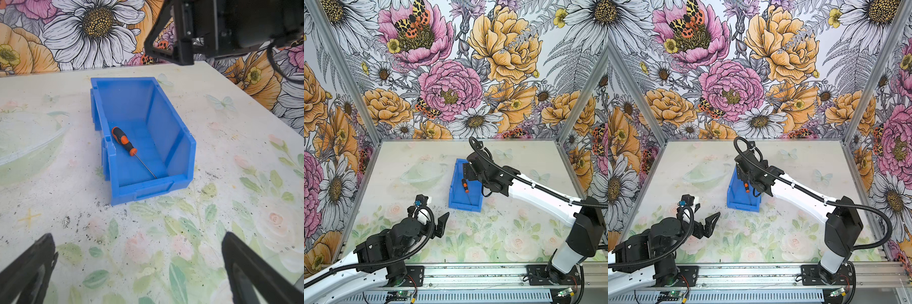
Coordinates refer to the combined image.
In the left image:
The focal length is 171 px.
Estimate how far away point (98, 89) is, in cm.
38.6
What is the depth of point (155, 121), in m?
0.42
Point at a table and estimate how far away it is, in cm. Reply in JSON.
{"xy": [7, 210], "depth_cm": 28.8}
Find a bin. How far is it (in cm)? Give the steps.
Pixel: (178, 147)
Edge pixels: (134, 77), (157, 195)
Apparent size = sqrt((157 - 134)**2 + (195 - 77)**2) = 120 px
True size ~ 25.5 cm
Distance = focal length * true size / apparent size = 171 * 25.5 / 120 = 36.3 cm
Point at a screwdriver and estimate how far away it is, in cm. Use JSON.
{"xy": [124, 142], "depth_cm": 40.1}
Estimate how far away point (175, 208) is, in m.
0.34
